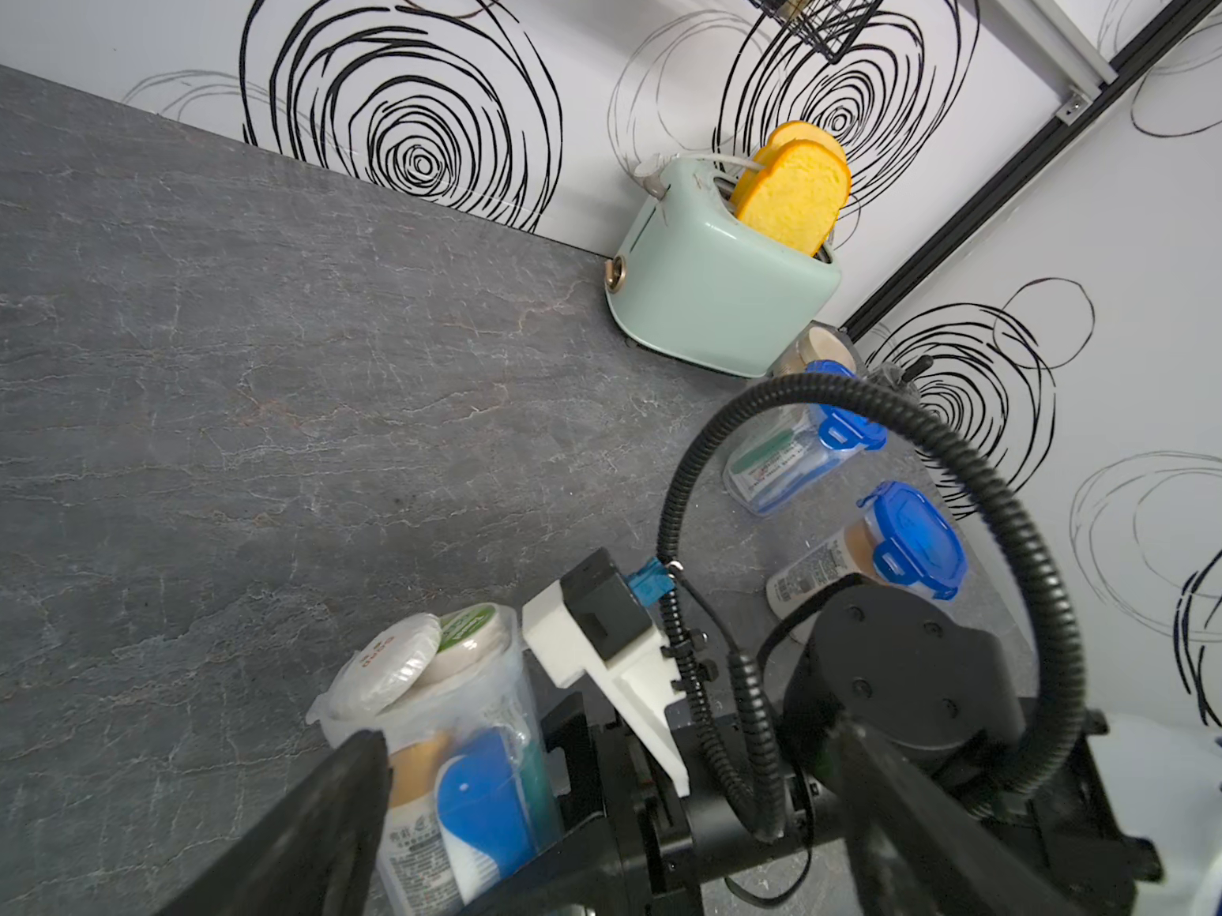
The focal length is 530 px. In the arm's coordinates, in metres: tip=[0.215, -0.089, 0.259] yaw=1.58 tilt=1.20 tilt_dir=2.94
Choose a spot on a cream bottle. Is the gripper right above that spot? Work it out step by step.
Cream bottle: at (419, 839)
Going straight down, the gripper lands at: (372, 848)
Error right in the image: about -0.002 m
Error up in the image: about -0.004 m
Image right, in the arm's axes = (cos(yaw), sin(yaw)) = (cos(1.58), sin(1.58)) = (-0.009, 1.000)
Image up, in the arm's axes = (-sin(yaw), cos(yaw)) = (-1.000, -0.009)
Move = error right * image right + error up * image up = -0.002 * (-0.009, 1.000) + (-0.004) * (-1.000, -0.009) = (0.004, -0.002) m
Target = tip + move = (0.215, -0.089) + (0.004, -0.002) = (0.219, -0.091) m
Length of the move = sqrt(0.004^2 + (-0.002)^2) = 0.004 m
Lined up (within 0.02 m)? 0.004 < 0.02, so yes
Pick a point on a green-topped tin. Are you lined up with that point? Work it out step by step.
Green-topped tin: at (471, 625)
Going straight down, the gripper lands at: (372, 848)
Error right in the image: about -0.001 m
Error up in the image: about 0.060 m
Image right, in the arm's axes = (cos(yaw), sin(yaw)) = (cos(1.58), sin(1.58)) = (-0.009, 1.000)
Image up, in the arm's axes = (-sin(yaw), cos(yaw)) = (-1.000, -0.009)
Move = error right * image right + error up * image up = -0.001 * (-0.009, 1.000) + 0.060 * (-1.000, -0.009) = (-0.060, -0.002) m
Target = tip + move = (0.215, -0.089) + (-0.060, -0.002) = (0.155, -0.091) m
Length of the move = sqrt((-0.060)^2 + (-0.002)^2) = 0.060 m
Lined up (within 0.02 m)? 0.060 >= 0.02, so no
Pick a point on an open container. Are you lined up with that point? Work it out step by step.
Open container: at (503, 690)
Going straight down, the gripper lands at: (372, 848)
Error right in the image: about 0.015 m
Error up in the image: about 0.040 m
Image right, in the arm's axes = (cos(yaw), sin(yaw)) = (cos(1.58), sin(1.58)) = (-0.009, 1.000)
Image up, in the arm's axes = (-sin(yaw), cos(yaw)) = (-1.000, -0.009)
Move = error right * image right + error up * image up = 0.015 * (-0.009, 1.000) + 0.040 * (-1.000, -0.009) = (-0.040, 0.015) m
Target = tip + move = (0.215, -0.089) + (-0.040, 0.015) = (0.175, -0.074) m
Length of the move = sqrt((-0.040)^2 + 0.015^2) = 0.043 m
Lined up (within 0.02 m)? 0.043 >= 0.02, so no
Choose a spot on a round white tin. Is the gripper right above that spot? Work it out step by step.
Round white tin: at (388, 666)
Going straight down, the gripper lands at: (372, 848)
Error right in the image: about -0.029 m (as if seen from straight overhead; perspective puts the point's pixel right of the landing spot)
Error up in the image: about 0.041 m
Image right, in the arm's axes = (cos(yaw), sin(yaw)) = (cos(1.58), sin(1.58)) = (-0.009, 1.000)
Image up, in the arm's axes = (-sin(yaw), cos(yaw)) = (-1.000, -0.009)
Move = error right * image right + error up * image up = -0.029 * (-0.009, 1.000) + 0.041 * (-1.000, -0.009) = (-0.041, -0.029) m
Target = tip + move = (0.215, -0.089) + (-0.041, -0.029) = (0.174, -0.118) m
Length of the move = sqrt((-0.041)^2 + (-0.029)^2) = 0.050 m
Lined up (within 0.02 m)? 0.050 >= 0.02, so no
